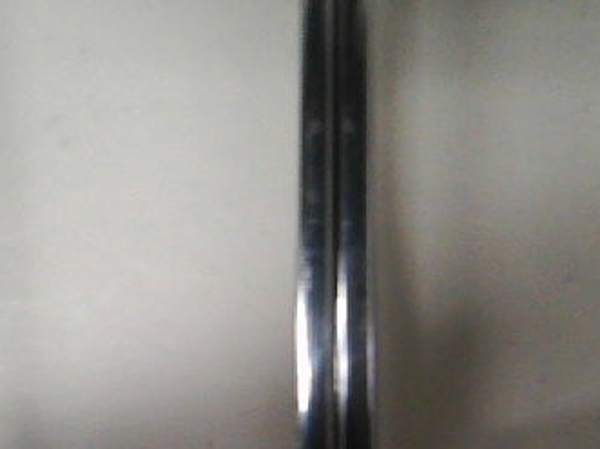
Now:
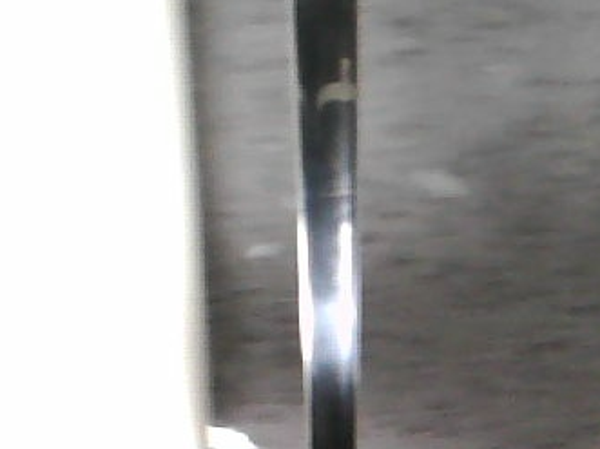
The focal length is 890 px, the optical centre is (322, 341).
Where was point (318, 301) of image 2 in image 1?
moved
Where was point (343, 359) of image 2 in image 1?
moved
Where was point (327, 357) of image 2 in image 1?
moved
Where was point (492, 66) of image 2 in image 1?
out of view
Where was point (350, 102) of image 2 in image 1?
moved
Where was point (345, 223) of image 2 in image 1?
moved
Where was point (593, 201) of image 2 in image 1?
out of view
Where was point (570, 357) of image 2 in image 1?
out of view
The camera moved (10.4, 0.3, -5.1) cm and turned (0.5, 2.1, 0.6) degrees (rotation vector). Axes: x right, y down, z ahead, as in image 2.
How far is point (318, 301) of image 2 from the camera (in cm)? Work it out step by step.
Same point in image 1: it moved, so can't triangulate
Depth ~ 11.0 cm
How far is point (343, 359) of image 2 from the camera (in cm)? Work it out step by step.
Same point in image 1: it moved, so can't triangulate
Depth ~ 11.3 cm
